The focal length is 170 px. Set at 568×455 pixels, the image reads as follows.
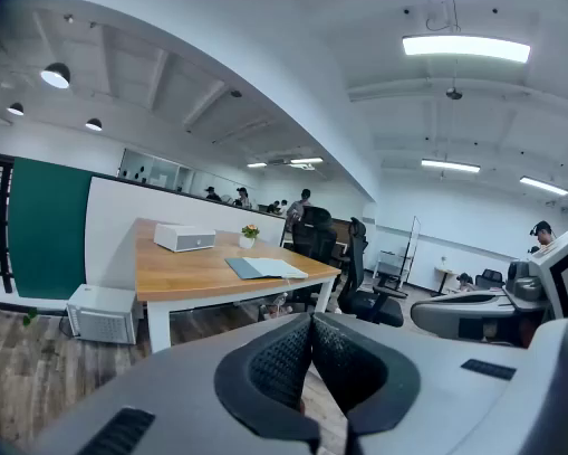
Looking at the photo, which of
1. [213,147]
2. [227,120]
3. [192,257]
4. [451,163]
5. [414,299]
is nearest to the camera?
[192,257]

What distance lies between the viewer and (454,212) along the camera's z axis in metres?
3.045

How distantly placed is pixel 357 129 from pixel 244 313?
3.764 m

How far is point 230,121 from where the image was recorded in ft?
15.337

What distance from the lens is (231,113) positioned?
4.252 m

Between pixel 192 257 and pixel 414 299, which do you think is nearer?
pixel 192 257

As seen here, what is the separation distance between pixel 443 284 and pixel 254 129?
264.66 inches

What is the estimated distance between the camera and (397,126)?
282.2 centimetres

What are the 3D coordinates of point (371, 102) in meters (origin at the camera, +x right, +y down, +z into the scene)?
(1.547, -2.381, 2.492)

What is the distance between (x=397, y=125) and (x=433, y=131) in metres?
0.768

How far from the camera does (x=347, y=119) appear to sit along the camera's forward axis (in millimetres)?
2709

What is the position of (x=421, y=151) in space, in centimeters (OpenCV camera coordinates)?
(316.2, -184.9, 301.6)

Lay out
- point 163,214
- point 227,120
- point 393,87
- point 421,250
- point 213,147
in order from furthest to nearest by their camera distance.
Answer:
point 213,147, point 227,120, point 421,250, point 393,87, point 163,214

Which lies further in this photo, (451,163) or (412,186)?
(412,186)

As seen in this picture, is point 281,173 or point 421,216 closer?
point 421,216

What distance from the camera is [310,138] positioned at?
2262mm

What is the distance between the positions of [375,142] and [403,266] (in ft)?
10.304

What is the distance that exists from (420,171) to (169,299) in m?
5.464

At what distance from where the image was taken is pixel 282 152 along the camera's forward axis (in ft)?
18.701

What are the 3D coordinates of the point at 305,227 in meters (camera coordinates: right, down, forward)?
(0.206, -0.001, 1.643)

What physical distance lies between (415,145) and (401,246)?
261.1 centimetres

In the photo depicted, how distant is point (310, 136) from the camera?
7.308 ft

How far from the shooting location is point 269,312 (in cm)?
121.7
